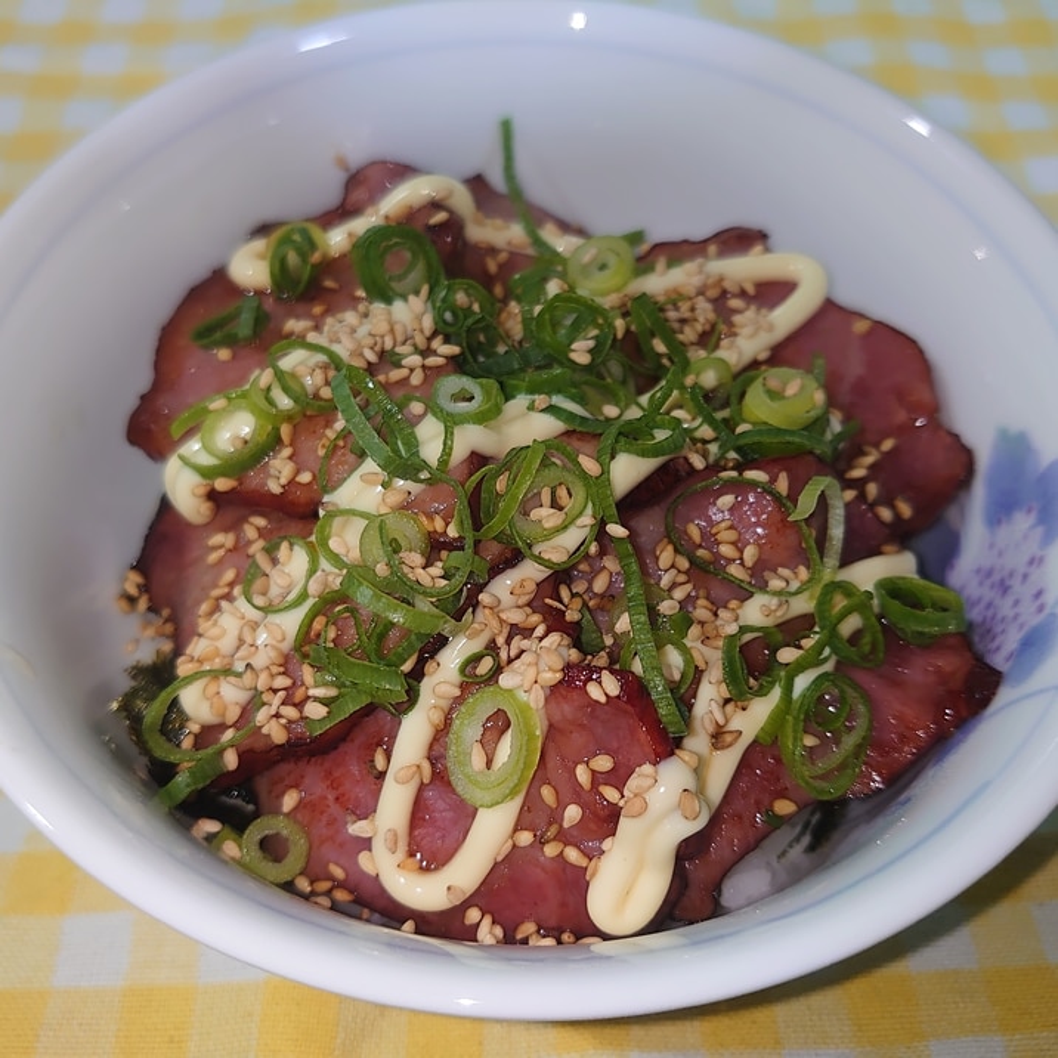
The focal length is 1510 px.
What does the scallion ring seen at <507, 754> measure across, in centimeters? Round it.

1 cm

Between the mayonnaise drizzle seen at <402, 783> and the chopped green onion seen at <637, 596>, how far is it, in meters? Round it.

0.04 m

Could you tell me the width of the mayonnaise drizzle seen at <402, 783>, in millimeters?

90 mm

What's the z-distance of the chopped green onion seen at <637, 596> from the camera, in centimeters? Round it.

20 cm

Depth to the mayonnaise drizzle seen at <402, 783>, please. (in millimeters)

190 mm

